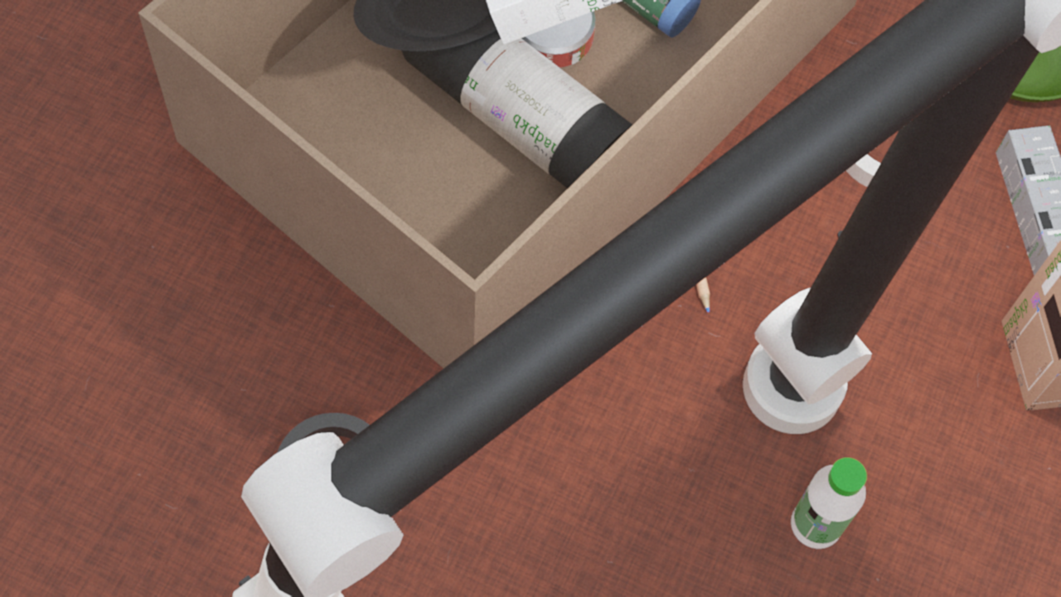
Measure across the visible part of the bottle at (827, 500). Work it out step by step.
True size: about 4.5 cm
Edge pixels: (808, 487), (853, 517)
Size in the image = sqrt((853 - 808)^2 + (517 - 487)^2) = 54 px
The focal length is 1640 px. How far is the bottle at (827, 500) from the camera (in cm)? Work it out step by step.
Distance from the camera = focal length * true size / size in the image = 1640 * 4.5 / 54 = 136.7 cm
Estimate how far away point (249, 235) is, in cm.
159.5
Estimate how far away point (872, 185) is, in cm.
122.5
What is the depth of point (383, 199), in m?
1.61
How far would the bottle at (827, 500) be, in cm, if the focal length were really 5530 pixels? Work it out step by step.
Distance from the camera = focal length * true size / size in the image = 5530 * 4.5 / 54 = 460.8 cm
